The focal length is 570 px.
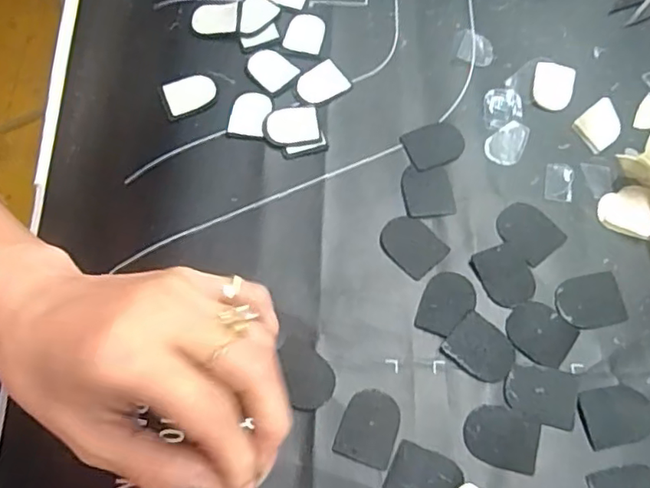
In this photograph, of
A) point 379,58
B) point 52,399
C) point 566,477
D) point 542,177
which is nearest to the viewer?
point 52,399

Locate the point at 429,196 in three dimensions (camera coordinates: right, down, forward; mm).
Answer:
(60, -27, 328)

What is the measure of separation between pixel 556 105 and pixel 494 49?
0.177ft

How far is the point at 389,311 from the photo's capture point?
0.30 meters

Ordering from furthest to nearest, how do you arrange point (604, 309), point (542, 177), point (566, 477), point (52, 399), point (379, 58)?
point (379, 58) > point (542, 177) > point (604, 309) > point (566, 477) > point (52, 399)

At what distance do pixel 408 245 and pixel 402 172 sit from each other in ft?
0.15

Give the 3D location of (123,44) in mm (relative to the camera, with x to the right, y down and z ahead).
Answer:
(-142, -140, 401)

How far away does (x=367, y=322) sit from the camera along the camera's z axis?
0.986 ft

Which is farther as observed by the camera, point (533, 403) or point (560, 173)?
point (560, 173)

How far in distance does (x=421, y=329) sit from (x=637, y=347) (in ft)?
0.37

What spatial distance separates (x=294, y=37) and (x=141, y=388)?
258mm

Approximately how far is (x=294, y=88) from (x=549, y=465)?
25.3 cm

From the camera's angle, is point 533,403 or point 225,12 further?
point 225,12

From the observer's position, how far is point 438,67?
0.36 meters

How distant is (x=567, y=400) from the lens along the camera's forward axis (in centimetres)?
28.5

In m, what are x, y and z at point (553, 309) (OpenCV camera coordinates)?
(0.120, 0.034, 0.299)

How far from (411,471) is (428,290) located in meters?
0.09

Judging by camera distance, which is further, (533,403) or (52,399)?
(533,403)

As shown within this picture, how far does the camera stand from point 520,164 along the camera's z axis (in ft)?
1.10

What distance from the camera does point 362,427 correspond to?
0.28 metres

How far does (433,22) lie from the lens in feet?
1.24

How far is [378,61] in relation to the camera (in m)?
0.36

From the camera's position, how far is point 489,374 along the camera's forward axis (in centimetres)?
29.0
